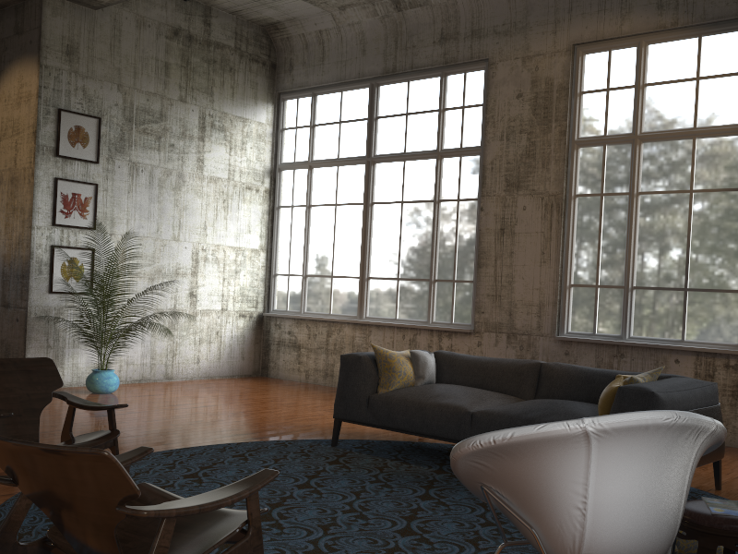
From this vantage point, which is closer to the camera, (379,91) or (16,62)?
(16,62)

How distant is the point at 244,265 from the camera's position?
12320 millimetres

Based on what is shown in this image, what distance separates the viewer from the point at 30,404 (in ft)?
17.8

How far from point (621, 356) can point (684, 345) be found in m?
0.70

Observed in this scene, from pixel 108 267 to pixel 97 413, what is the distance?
2.08 m

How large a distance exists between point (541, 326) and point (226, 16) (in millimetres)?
6423

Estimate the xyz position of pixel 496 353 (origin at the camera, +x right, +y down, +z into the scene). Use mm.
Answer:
(1559, 928, 9890)

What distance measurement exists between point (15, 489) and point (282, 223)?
774 cm

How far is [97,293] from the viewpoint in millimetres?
9815

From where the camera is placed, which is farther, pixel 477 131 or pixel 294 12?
pixel 294 12

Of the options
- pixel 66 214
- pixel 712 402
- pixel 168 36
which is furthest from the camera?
pixel 168 36

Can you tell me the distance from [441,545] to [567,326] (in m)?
5.40

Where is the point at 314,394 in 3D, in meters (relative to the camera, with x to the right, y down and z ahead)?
(-0.71, 1.53, 10.65)

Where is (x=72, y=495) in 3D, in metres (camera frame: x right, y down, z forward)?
(-1.04, 0.76, 2.89)

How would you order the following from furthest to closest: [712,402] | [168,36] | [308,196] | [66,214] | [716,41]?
[308,196] > [168,36] > [66,214] > [716,41] > [712,402]

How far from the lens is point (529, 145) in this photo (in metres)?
9.74

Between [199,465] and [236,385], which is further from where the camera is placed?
[236,385]

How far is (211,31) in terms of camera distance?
11775 mm

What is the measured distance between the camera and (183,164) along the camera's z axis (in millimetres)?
11453

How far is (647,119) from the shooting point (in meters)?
8.88

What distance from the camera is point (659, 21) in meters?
8.79

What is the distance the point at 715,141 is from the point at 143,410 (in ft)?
21.6

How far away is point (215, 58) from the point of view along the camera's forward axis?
11832 mm
